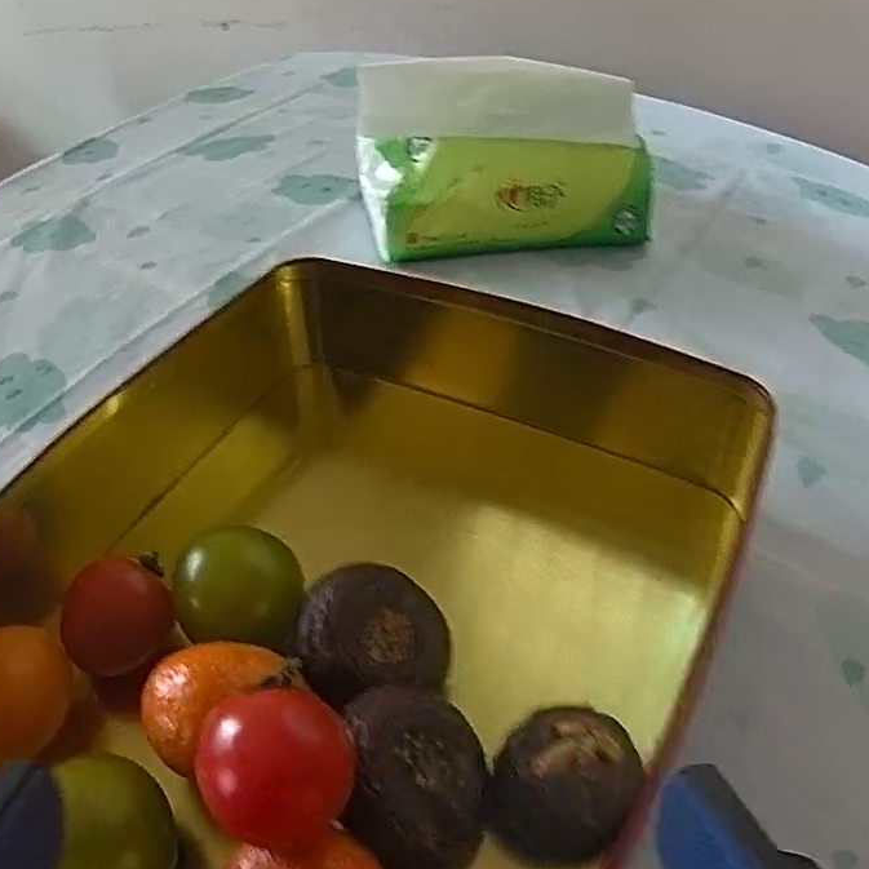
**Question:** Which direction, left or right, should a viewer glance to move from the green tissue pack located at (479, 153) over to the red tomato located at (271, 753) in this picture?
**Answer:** left

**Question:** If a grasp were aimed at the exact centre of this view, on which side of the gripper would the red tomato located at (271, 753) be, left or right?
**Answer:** left

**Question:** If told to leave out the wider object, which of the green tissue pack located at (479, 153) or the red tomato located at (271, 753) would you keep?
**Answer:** the red tomato

